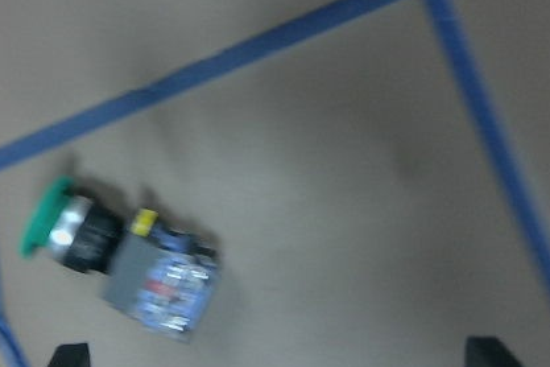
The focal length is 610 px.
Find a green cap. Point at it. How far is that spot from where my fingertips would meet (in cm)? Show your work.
Where the fingertips would meet: pixel (272, 354), depth ≈ 16.0 cm
Green cap: pixel (56, 198), depth ≈ 24.7 cm
Forward = object depth - fingertip depth = 24.7 - 16.0 = 8.7 cm
Right of the fingertips ≈ -8.1 cm
Down from the fingertips ≈ -3.2 cm
Distance = √(forward² + right² + down²) = √(8.7² + (-8.1)² + (-3.2)²) = 12.3 cm
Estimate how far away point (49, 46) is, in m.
0.269
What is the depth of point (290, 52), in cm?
25.8
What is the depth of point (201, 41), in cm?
26.2
